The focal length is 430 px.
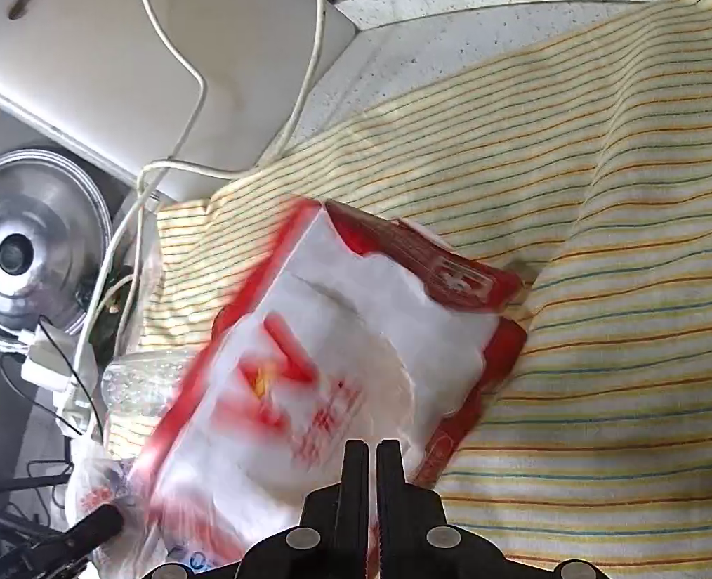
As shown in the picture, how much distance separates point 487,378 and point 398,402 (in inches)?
1.24

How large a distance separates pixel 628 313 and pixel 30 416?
808 millimetres

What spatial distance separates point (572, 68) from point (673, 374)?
176 mm

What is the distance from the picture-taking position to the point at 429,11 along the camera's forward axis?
34.3cm

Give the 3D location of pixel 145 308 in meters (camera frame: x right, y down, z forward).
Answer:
(-0.206, 0.014, 0.388)

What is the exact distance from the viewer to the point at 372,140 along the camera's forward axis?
0.275 m

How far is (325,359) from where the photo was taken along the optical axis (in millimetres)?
148

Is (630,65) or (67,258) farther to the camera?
(67,258)

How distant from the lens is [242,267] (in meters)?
0.309

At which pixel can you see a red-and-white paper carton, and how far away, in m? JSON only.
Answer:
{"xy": [352, 366], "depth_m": 0.146}

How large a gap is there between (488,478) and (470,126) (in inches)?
7.21

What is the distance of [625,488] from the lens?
0.094 meters

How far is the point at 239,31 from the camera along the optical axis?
1.200ft

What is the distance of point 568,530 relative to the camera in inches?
3.88

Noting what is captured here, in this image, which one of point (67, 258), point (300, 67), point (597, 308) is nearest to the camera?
point (597, 308)

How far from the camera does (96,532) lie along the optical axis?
0.587 ft

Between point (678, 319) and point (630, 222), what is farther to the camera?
point (630, 222)

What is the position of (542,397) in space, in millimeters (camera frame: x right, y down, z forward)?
(60, 34, 127)
